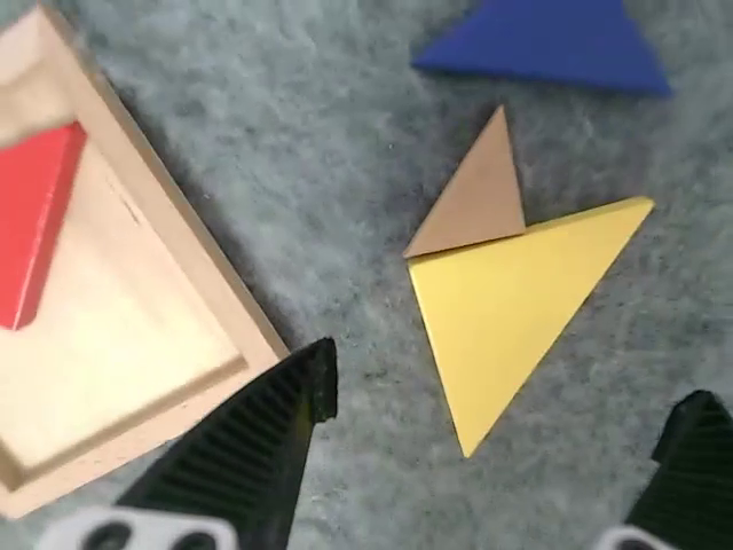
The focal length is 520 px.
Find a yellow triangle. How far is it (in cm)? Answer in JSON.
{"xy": [515, 298], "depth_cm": 15.2}
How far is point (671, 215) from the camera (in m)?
0.152
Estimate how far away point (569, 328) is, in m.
0.163
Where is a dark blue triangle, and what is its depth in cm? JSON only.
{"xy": [550, 40], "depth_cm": 13.1}
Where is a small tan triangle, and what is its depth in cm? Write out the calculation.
Position in the image: (475, 195)
Edge pixels: (451, 179), (526, 227)
Size in pixels = sqrt((526 - 451)^2 + (227 - 179)^2) = 89 px
Physical size ≈ 2.5 cm
Depth = focal length * physical size / size in pixels = 520 * 2.5 / 89 = 14.6 cm
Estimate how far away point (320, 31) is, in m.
0.142
